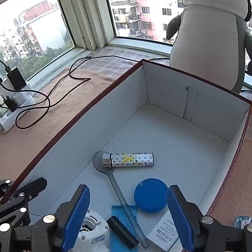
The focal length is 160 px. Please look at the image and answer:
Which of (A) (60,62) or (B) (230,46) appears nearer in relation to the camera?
(B) (230,46)

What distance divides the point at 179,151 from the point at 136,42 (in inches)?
16.81

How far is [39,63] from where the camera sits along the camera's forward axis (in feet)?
1.561

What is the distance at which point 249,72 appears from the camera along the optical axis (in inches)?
10.00

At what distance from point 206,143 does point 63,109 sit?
0.320m

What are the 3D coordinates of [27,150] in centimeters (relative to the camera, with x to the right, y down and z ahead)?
(-22.1, 4.9, 31.1)

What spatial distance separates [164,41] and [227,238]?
52.3 cm

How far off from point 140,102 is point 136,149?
0.099 metres

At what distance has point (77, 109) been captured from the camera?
359 millimetres

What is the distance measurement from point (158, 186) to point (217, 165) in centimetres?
10.8

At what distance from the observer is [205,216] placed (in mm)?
68

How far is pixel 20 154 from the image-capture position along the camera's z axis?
1.013 feet

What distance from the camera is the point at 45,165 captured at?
18.5 cm

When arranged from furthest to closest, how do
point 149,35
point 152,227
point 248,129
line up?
1. point 149,35
2. point 248,129
3. point 152,227

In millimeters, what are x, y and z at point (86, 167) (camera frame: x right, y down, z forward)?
(-68, 70, 261)

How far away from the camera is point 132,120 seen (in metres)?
0.309

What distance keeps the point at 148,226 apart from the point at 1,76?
1.764 feet

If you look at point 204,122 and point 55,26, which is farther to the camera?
point 55,26

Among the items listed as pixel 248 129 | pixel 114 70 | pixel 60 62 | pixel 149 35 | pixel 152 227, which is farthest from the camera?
pixel 60 62

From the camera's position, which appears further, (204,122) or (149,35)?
(149,35)

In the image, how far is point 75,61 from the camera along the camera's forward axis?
524 mm

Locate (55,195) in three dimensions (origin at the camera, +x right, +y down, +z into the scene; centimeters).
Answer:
(-11.5, 10.9, 22.4)

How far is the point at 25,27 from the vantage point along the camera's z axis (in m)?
0.379
